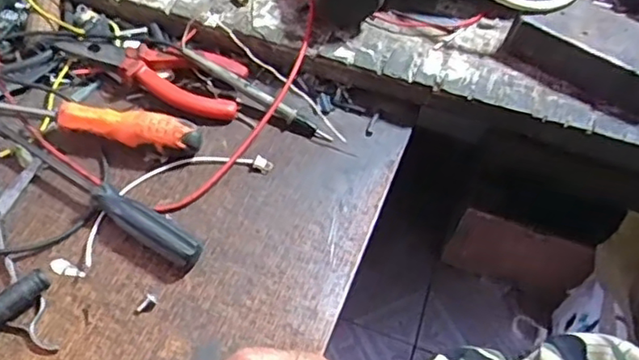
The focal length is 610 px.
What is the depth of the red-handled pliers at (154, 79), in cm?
45.3
